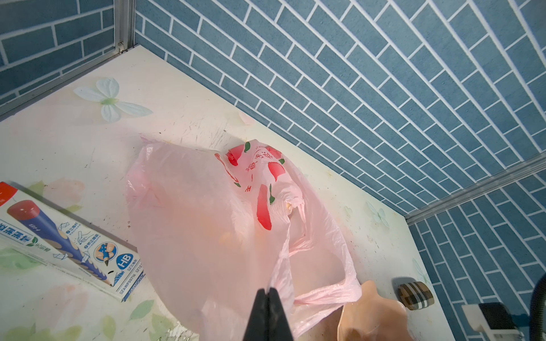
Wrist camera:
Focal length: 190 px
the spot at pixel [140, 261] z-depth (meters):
0.248
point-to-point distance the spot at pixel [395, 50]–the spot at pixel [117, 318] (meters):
0.692
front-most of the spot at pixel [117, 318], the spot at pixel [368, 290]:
spot at pixel [117, 318]
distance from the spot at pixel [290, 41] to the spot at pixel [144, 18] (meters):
0.366
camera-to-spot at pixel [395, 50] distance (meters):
0.455
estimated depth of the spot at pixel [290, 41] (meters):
0.472
